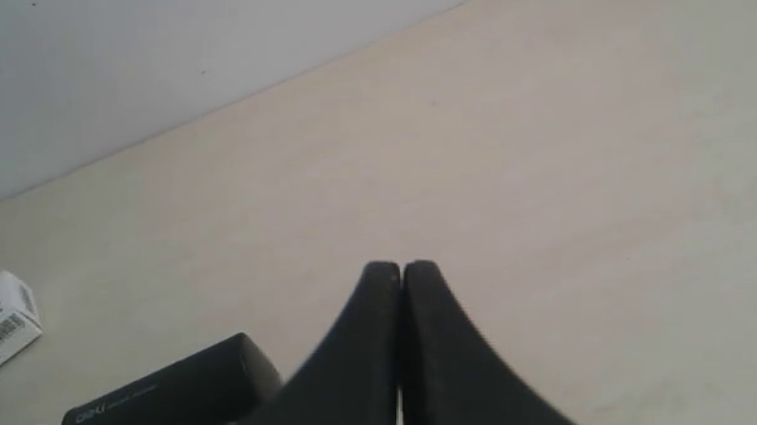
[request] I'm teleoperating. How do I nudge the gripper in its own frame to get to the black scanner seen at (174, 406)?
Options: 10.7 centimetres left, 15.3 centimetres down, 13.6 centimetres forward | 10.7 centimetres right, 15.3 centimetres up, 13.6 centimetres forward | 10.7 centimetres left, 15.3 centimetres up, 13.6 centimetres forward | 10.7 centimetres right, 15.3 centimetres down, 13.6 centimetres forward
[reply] 10.7 centimetres left, 15.3 centimetres down, 13.6 centimetres forward
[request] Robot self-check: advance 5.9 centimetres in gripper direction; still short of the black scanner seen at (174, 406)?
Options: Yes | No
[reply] Yes
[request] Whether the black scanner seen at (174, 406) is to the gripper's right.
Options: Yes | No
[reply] No
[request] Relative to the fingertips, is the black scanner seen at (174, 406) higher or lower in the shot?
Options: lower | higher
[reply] lower
